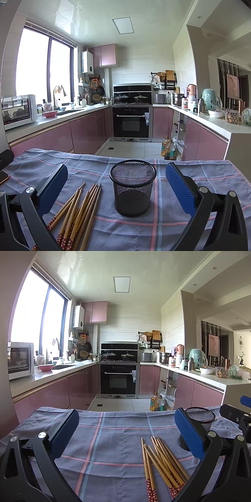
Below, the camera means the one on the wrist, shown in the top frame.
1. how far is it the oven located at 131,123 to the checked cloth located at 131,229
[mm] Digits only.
2342
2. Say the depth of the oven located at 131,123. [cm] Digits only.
246.9
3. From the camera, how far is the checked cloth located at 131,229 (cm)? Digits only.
17.1
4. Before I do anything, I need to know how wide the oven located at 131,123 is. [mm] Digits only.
824
